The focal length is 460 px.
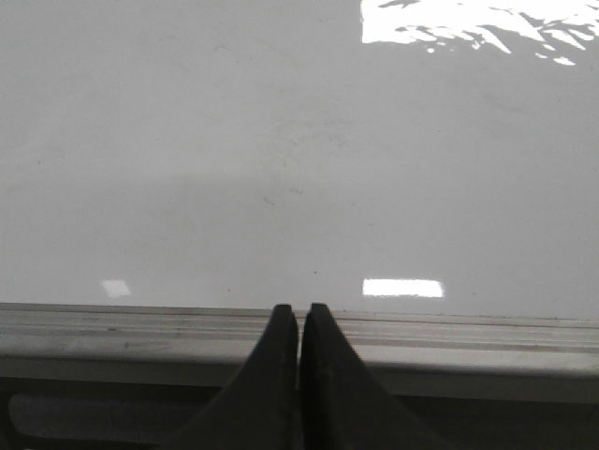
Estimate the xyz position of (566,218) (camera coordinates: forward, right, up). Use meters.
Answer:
(0.175, 0.100, -0.005)

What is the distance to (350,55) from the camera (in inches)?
7.44

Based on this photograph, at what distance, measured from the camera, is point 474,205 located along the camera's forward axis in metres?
0.179

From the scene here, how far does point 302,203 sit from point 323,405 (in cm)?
11.7

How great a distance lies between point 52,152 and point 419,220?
154 millimetres

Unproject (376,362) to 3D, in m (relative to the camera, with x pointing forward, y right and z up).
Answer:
(0.171, 0.028, -0.058)

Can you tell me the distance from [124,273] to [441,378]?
0.130 meters

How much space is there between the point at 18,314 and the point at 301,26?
16.5cm

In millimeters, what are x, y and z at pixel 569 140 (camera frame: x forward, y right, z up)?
(181, 104, 26)

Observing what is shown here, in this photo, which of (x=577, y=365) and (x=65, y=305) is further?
(x=65, y=305)

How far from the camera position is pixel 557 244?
17.4 centimetres

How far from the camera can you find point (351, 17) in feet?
0.624

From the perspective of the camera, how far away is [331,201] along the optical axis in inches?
7.25

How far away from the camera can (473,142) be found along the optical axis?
0.182 metres

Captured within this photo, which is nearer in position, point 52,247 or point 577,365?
point 577,365

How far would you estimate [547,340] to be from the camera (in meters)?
0.171

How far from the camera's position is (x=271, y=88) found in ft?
0.626

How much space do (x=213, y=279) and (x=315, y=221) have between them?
47 millimetres

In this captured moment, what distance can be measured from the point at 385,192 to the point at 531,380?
86mm

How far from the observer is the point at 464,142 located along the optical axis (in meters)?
0.182
